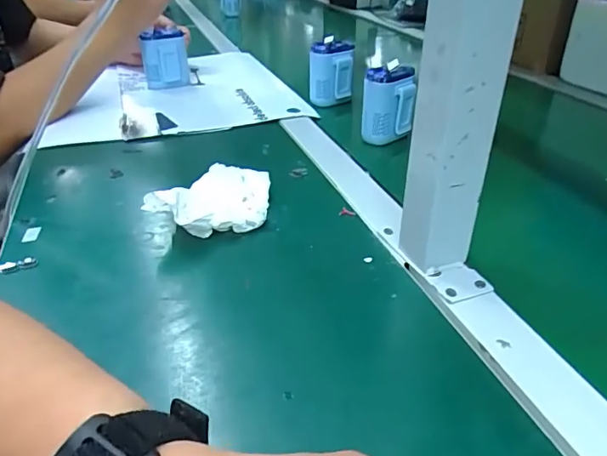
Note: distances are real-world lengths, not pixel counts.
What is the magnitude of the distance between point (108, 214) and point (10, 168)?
1.220 feet

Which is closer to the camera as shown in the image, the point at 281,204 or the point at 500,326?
the point at 500,326

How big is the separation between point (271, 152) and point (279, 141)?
0.033m

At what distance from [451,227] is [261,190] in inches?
7.26

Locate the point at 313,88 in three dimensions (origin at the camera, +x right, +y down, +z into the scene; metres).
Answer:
(0.014, -0.196, 0.672)

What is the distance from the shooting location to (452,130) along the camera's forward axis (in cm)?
29.4

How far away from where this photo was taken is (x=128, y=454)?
17.1 centimetres

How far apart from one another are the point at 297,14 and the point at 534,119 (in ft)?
3.804

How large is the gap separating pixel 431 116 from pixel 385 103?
248mm

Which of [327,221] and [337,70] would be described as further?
[337,70]

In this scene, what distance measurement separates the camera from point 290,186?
0.478m

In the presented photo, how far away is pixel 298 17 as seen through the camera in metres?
1.661

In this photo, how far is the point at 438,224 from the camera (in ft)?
1.105

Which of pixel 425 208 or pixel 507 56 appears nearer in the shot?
pixel 507 56

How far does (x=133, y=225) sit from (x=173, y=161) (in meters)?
0.177

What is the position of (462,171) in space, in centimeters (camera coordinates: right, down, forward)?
(10.4, -3.7, 31.2)

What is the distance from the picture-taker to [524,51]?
81.6 centimetres

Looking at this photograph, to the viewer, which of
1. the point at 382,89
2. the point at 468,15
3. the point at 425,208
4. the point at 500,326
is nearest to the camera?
the point at 468,15

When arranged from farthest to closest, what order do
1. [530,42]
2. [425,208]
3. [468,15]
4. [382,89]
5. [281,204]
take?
[530,42], [382,89], [281,204], [425,208], [468,15]

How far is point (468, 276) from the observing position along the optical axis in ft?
1.139

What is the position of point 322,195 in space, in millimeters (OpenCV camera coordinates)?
(18, -31, 459)

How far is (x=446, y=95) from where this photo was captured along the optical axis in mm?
286

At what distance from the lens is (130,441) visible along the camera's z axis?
6.89 inches
